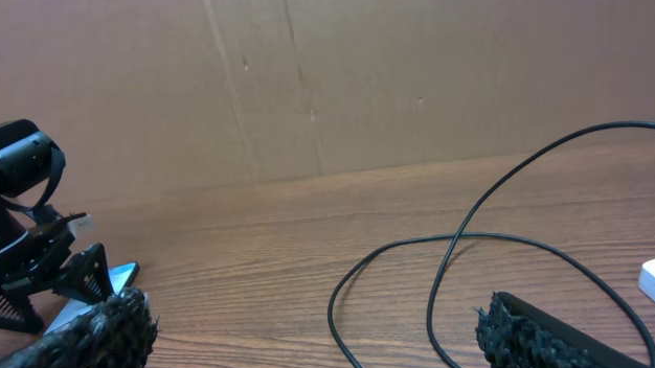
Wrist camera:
closer to camera (the point at (111, 39) vs the point at (307, 276))	point at (307, 276)
closer to camera (the point at (548, 256) vs the point at (602, 92))	point at (548, 256)
closer to camera (the point at (160, 285) vs the point at (473, 283))	point at (473, 283)
depth at the point at (418, 252) (m)	0.398
distance between the point at (602, 92) and the point at (473, 283) (m)	0.396
the point at (307, 276) to the point at (418, 252) dist (m)	0.133
